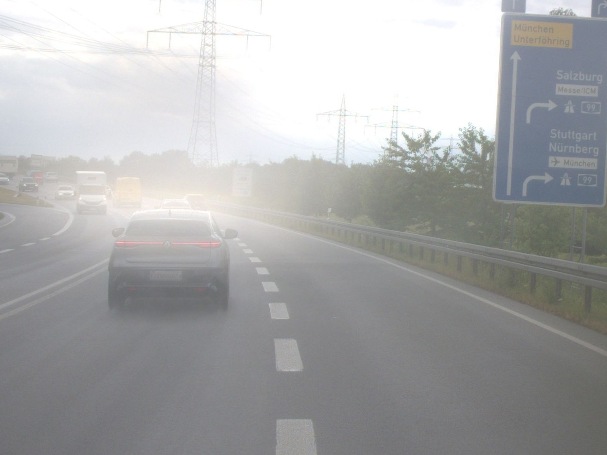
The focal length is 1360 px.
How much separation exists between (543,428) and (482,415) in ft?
2.12

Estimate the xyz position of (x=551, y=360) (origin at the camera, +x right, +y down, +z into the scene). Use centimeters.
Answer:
(253, 135, 1382)

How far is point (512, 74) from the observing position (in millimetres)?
33054

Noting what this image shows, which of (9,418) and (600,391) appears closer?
(9,418)

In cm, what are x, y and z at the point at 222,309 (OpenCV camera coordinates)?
(-112, 113, 1876)

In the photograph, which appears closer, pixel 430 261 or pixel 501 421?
pixel 501 421

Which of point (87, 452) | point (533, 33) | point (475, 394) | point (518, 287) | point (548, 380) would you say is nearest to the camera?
point (87, 452)

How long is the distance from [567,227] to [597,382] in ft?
119

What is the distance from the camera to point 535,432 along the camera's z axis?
9373 millimetres

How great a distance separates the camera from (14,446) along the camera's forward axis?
340 inches

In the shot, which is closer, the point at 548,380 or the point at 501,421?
the point at 501,421

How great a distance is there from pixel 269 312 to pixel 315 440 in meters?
10.6

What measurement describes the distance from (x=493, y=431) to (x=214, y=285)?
31.4 feet

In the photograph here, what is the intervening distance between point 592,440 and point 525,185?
79.7 ft

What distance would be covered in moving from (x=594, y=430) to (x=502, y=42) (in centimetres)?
2438

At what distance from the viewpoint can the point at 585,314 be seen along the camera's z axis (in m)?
19.4

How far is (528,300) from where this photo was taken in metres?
22.9

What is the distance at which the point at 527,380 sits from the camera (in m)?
12.1

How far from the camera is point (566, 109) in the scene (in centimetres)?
3302

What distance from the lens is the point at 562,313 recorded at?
2008 centimetres

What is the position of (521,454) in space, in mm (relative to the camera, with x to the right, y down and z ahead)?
(1369, 1416, 8516)

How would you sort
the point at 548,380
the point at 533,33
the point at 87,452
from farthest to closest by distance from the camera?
the point at 533,33
the point at 548,380
the point at 87,452

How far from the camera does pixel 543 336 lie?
53.8ft
